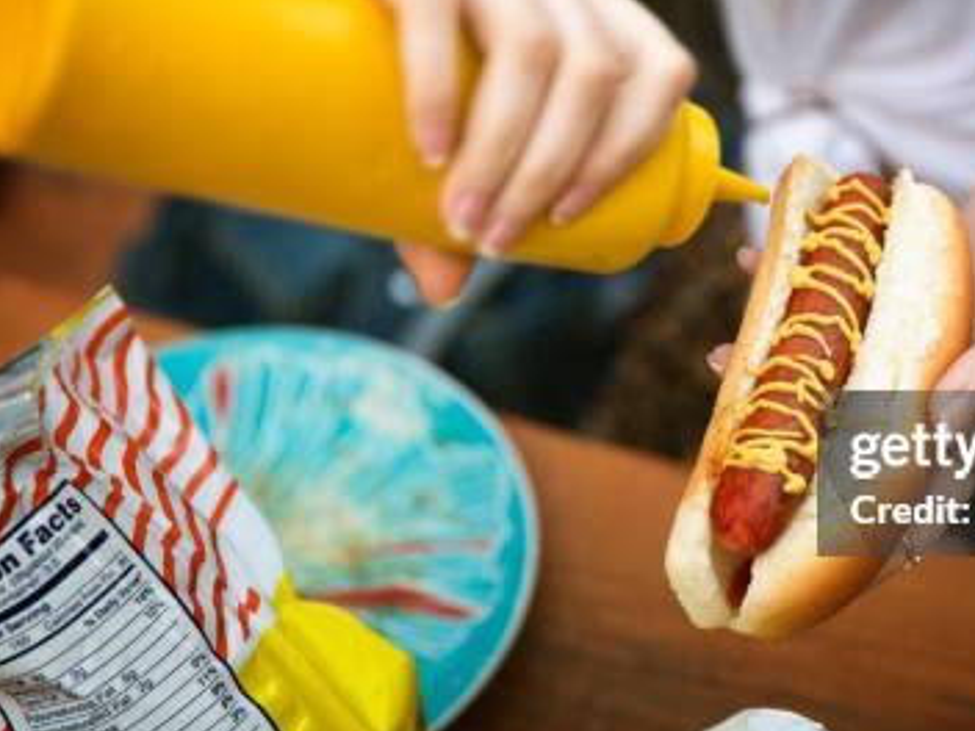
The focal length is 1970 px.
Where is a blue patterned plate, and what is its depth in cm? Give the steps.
Position in the image: (375, 491)
Endpoints: (234, 330), (511, 646)
Size in the image = sqrt((511 - 234)^2 + (646 - 330)^2) = 420 px
Real size: about 15.1 cm
Depth = focal length * real size / size in the image = 1970 * 15.1 / 420 = 70.8 cm
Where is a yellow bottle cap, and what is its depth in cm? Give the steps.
Position in the image: (704, 178)
Endpoints: (699, 228), (710, 114)
Size in the image = sqrt((710 - 699)^2 + (228 - 114)^2) = 115 px
Real size: about 3.1 cm
Depth = focal length * real size / size in the image = 1970 * 3.1 / 115 = 53.1 cm
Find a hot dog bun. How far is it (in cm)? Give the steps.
Position in the image: (882, 364)
Endpoints: (727, 624), (915, 181)
Size in the image = sqrt((915 - 727)^2 + (624 - 181)^2) = 481 px
Real size: about 15.6 cm
Depth = focal length * real size / size in the image = 1970 * 15.6 / 481 = 63.9 cm
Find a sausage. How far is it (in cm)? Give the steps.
Position in the image: (801, 366)
Endpoints: (738, 552), (871, 175)
Size in the image = sqrt((871 - 738)^2 + (552 - 175)^2) = 400 px
Real size: about 12.5 cm
Depth = focal length * real size / size in the image = 1970 * 12.5 / 400 = 61.6 cm
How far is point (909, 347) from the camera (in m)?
0.63
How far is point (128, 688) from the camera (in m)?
0.51
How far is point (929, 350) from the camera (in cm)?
63.1
